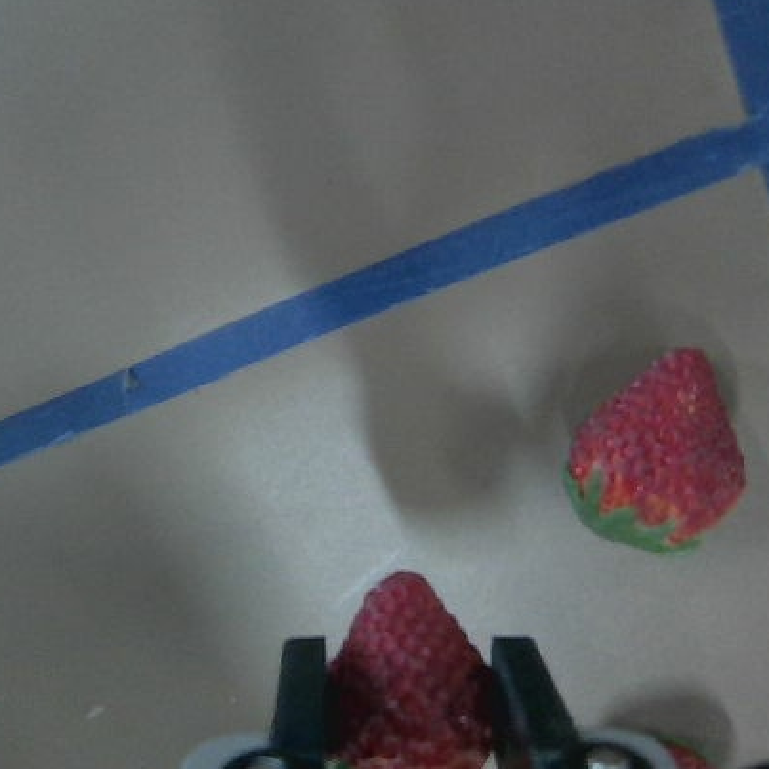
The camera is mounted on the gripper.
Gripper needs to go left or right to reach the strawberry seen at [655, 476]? The answer is right.
